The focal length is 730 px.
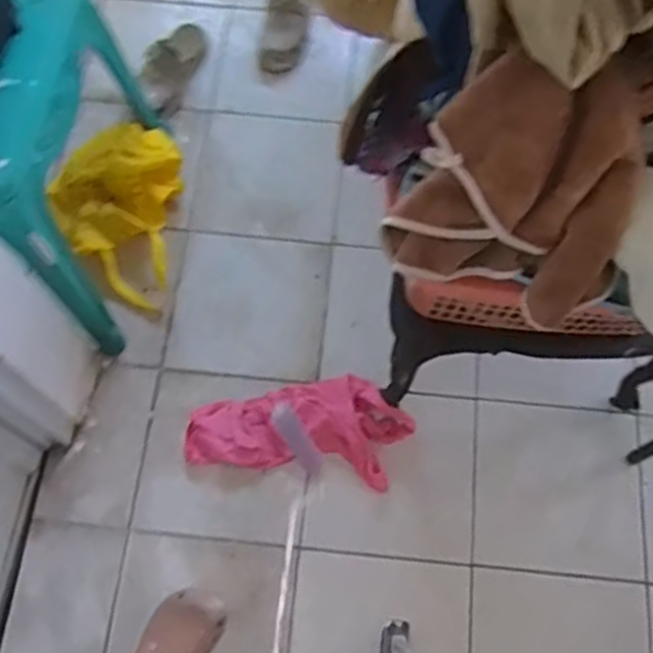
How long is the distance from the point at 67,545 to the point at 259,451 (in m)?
0.39

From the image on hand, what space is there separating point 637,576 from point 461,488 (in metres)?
0.34

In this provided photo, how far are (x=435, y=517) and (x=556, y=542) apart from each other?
0.23 metres

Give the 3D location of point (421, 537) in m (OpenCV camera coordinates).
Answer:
(0.176, 0.388, 1.347)

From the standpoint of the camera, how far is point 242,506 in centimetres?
136.1

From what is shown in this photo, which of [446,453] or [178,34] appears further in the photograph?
[178,34]

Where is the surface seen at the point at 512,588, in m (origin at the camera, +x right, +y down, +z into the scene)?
(0.329, 0.464, 1.295)

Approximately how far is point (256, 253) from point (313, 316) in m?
0.20

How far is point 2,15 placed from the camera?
1.12 m

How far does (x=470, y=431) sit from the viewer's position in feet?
4.50

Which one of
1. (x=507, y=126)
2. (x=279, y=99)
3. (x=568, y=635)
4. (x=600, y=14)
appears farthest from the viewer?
(x=279, y=99)

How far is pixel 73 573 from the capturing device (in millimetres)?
1319

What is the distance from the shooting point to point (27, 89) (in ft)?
3.75

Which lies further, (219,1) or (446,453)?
(219,1)

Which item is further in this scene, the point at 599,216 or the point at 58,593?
the point at 58,593

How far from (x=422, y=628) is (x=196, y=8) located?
162.3 centimetres

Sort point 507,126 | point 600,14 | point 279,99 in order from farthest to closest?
point 279,99, point 507,126, point 600,14

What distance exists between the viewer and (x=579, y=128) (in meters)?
0.61

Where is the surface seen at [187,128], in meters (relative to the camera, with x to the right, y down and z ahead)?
(-0.327, -0.466, 1.727)

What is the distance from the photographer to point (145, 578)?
1.33 meters

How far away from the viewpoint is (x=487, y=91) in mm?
604

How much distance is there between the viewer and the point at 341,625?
1.32 meters

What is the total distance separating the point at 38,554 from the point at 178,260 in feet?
2.10
